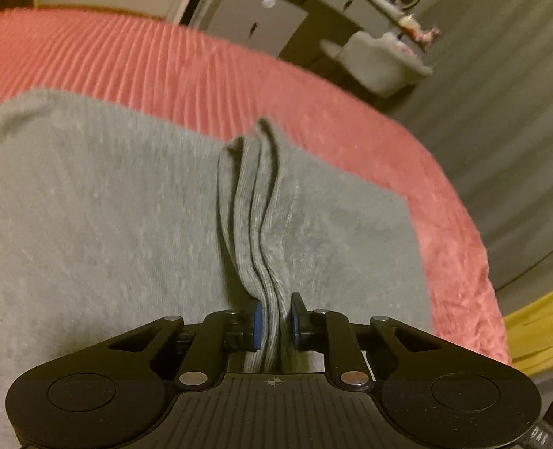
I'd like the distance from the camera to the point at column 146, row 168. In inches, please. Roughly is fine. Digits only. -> 7
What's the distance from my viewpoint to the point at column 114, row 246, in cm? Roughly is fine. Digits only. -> 14
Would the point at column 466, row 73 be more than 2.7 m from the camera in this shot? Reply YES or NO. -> NO
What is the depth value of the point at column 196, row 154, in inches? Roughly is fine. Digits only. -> 8
